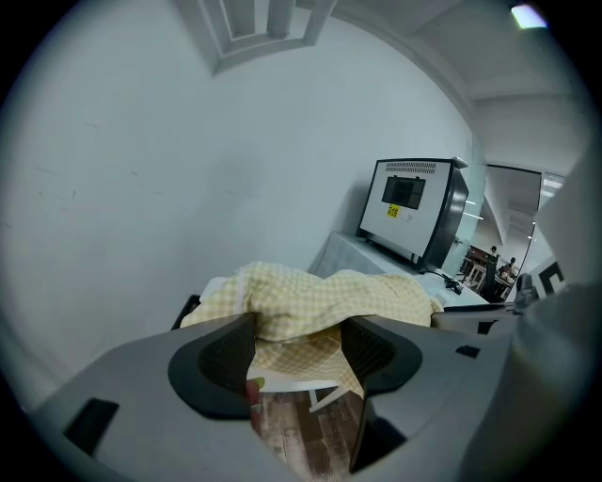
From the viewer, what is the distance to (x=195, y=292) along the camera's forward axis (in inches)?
35.07

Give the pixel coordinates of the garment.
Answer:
(320, 300)

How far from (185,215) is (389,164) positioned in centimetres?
117.3

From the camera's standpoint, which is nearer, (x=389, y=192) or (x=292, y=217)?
(x=389, y=192)

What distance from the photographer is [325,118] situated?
662 millimetres

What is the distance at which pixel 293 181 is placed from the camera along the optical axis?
77.2cm

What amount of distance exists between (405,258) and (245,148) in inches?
38.72

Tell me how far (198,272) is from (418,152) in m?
1.875

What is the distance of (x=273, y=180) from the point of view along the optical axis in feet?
2.460

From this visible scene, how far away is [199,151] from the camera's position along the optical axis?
0.609m

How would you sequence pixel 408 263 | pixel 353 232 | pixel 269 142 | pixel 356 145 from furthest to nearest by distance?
pixel 353 232, pixel 356 145, pixel 269 142, pixel 408 263

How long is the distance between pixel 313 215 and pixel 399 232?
48.5cm

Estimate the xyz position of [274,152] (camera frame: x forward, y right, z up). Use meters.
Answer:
(0.697, -0.138, 0.492)

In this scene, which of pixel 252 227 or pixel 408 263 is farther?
pixel 252 227

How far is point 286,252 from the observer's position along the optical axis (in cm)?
91.6

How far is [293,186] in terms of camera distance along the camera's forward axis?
781mm

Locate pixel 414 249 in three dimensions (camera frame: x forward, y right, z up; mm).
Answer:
(491, 472, -26)

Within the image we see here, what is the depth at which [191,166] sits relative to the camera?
626mm
